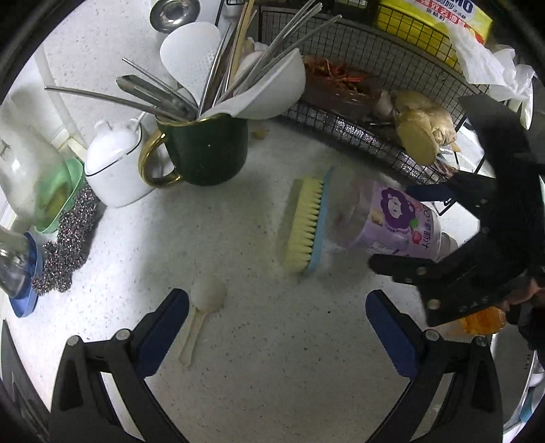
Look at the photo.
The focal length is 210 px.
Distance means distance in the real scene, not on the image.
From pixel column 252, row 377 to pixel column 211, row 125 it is 194 millimeters.
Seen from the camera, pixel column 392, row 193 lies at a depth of 154 millimeters.
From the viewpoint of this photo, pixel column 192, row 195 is 198 millimeters away.
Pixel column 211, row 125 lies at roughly 139 millimeters from the camera.
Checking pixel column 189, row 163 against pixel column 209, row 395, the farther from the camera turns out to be pixel column 189, row 163.
